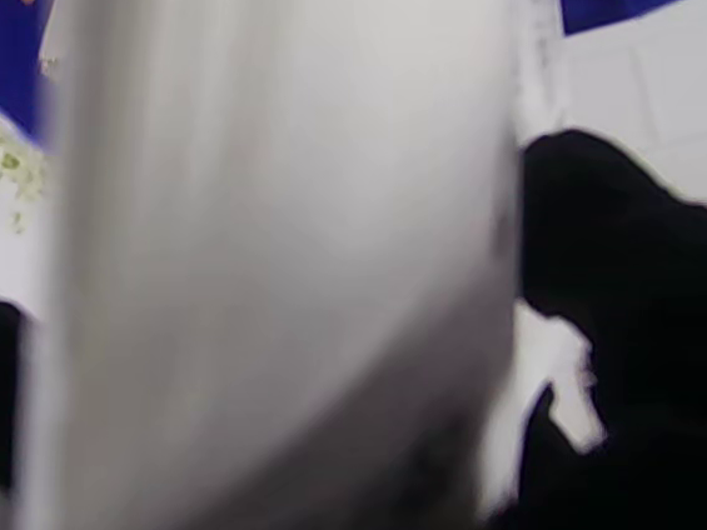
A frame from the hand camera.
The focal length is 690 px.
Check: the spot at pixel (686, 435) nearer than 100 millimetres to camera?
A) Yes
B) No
A
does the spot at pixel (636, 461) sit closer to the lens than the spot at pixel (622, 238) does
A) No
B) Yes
B
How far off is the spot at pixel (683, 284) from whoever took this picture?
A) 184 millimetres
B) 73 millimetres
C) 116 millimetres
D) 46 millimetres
B
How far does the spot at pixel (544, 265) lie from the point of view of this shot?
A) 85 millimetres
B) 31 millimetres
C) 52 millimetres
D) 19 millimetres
A
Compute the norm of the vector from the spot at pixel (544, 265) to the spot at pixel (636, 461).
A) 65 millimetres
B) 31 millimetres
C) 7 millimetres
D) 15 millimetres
B
